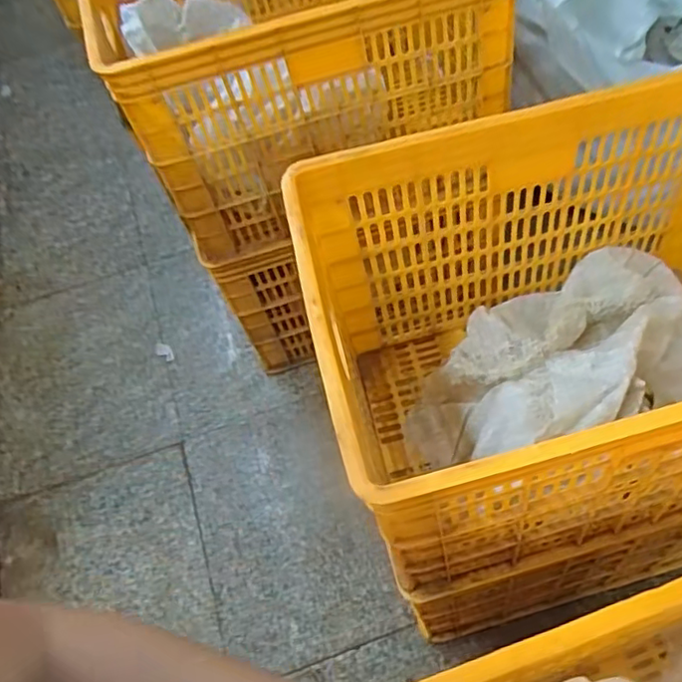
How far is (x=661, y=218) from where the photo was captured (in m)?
1.004

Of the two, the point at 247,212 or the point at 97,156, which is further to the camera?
the point at 97,156

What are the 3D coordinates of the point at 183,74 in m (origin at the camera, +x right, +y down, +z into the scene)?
(-0.223, -0.388, 1.053)

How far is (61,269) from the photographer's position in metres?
2.143

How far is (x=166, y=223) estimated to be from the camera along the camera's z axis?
2.166m

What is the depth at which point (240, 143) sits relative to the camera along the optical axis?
117.0cm

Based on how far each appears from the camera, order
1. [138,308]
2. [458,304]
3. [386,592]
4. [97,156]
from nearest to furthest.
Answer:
1. [458,304]
2. [386,592]
3. [138,308]
4. [97,156]

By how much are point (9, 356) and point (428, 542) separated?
1.630m

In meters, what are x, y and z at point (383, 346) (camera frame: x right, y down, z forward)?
(0.081, 0.015, 1.124)

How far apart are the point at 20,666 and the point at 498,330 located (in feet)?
2.403

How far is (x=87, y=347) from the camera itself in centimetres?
188.1

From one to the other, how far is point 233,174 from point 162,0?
420 mm

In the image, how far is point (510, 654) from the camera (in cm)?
45.2

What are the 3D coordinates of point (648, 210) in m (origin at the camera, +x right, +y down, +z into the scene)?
(0.495, -0.208, 0.983)

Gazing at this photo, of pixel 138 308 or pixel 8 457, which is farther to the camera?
pixel 138 308

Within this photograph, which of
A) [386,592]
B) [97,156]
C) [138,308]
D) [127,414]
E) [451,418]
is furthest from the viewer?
[97,156]

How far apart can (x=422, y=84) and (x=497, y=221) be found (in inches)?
13.94

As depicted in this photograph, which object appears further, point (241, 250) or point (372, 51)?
point (241, 250)

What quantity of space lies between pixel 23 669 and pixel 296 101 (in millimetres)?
1010

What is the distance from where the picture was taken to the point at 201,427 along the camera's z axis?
1.641 meters

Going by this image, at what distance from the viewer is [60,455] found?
5.554 feet

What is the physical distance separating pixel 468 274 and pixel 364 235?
7.89 inches

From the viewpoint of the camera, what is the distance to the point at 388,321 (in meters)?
1.080
